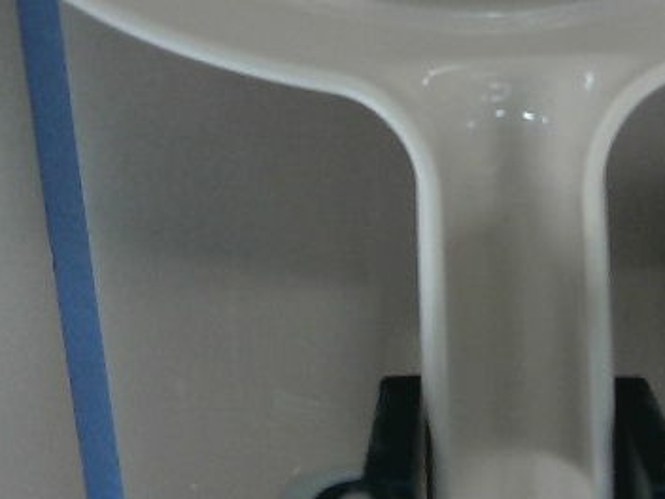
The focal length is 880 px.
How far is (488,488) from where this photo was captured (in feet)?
0.51

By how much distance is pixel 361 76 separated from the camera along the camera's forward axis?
14.8 centimetres

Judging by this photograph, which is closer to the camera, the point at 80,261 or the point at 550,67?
the point at 550,67

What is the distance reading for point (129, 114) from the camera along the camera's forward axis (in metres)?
0.22

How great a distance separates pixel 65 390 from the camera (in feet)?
0.81

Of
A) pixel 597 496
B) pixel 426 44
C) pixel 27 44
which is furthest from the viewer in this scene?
pixel 27 44

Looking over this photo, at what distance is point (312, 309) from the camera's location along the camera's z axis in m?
0.23

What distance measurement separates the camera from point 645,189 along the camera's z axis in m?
0.21

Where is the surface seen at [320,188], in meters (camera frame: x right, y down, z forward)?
(-0.003, -0.015, 0.221)

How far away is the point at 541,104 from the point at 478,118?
0.037ft

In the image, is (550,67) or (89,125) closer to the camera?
(550,67)

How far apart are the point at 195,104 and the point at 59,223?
4.7 centimetres

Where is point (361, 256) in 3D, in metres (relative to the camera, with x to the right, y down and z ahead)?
(0.007, 0.002, 0.224)

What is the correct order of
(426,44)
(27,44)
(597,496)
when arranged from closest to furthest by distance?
(597,496) → (426,44) → (27,44)

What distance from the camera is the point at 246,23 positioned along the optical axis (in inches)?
6.67

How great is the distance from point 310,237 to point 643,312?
8.6cm

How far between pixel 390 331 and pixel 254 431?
46 mm

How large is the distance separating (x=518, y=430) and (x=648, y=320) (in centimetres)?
7.9

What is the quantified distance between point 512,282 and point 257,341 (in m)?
0.10

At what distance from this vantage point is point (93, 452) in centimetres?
25.0

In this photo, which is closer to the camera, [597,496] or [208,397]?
[597,496]

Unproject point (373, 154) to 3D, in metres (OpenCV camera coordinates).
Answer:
(0.010, -0.023, 0.216)

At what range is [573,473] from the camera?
0.493ft
